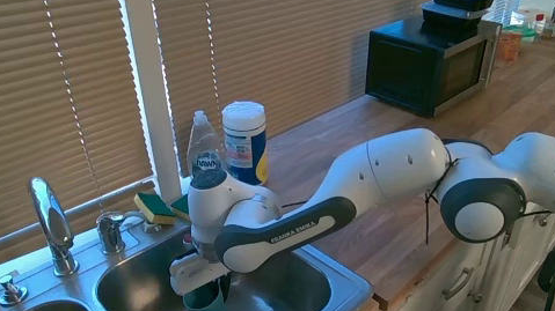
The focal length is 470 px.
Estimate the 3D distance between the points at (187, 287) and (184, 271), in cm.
4.8
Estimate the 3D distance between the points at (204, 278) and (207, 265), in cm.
3.1
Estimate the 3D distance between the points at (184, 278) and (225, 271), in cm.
9.7
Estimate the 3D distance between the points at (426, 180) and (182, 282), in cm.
52.0
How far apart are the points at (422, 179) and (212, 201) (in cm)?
37.0
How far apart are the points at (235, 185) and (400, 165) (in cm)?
30.6
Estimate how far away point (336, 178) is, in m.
0.765
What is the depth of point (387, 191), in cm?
75.6
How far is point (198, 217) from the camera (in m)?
0.876
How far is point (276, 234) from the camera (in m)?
0.771
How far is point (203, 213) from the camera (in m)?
0.866
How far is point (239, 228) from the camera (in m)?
0.798
